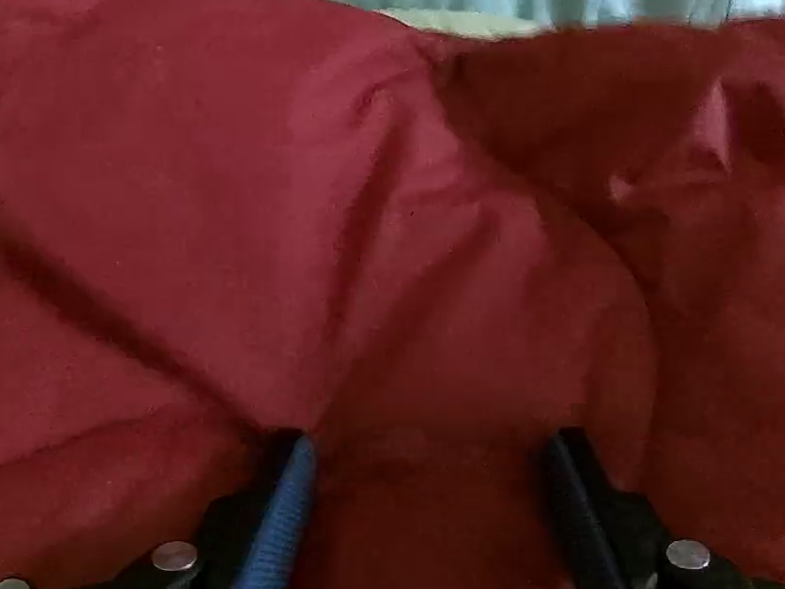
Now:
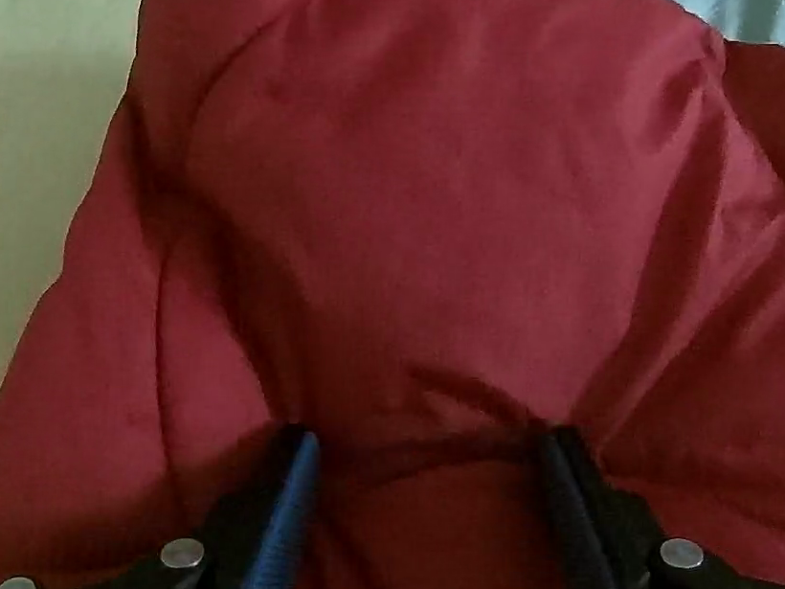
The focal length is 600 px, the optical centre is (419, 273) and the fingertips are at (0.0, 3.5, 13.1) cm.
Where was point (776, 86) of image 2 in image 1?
[496, 67]
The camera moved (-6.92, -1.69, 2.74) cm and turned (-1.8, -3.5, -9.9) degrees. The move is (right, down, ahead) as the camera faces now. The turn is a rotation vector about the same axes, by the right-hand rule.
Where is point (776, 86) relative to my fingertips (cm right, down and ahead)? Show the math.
Same point in image 1: (496, 67)
Lens distortion: too large to triangulate
Depth by eye ≈ 15.6 cm
Right of the camera ≈ 11.1 cm
Down from the camera ≈ -5.8 cm
From the fingertips = (right, down, depth) − fingertips = (11.1, -5.8, 15.6) − (0.0, 3.5, 13.1) = (11.1, -9.3, 2.5) cm
Is that point where the fingertips would close? no
